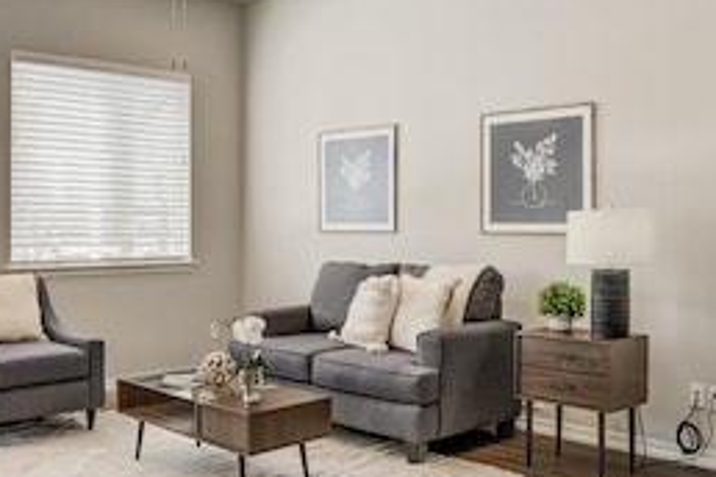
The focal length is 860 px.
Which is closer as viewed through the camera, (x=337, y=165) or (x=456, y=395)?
(x=456, y=395)

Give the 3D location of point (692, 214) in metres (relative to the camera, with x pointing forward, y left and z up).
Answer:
(4.76, -1.69, 0.13)

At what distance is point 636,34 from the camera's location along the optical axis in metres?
4.93

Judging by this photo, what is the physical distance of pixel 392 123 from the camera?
6132mm

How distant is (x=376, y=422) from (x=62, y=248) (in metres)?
2.76

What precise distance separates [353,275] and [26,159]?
7.94 ft

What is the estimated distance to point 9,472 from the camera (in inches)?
160

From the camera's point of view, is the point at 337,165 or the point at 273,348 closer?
the point at 273,348

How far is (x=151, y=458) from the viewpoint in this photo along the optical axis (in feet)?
14.4

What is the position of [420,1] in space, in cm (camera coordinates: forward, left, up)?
(594, -39, 162)

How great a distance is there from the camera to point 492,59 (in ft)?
18.3

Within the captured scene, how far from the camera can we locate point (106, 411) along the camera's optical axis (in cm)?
545

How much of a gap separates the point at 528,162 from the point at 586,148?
386 mm

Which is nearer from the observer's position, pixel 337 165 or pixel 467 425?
pixel 467 425

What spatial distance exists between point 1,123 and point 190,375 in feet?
7.73

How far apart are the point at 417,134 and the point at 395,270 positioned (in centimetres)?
101

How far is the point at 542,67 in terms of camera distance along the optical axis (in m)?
5.33

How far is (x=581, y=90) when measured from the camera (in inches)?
203

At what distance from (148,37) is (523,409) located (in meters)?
3.84

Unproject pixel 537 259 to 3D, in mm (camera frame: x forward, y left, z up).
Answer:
(5357, -1035, -121)

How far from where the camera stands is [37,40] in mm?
5783
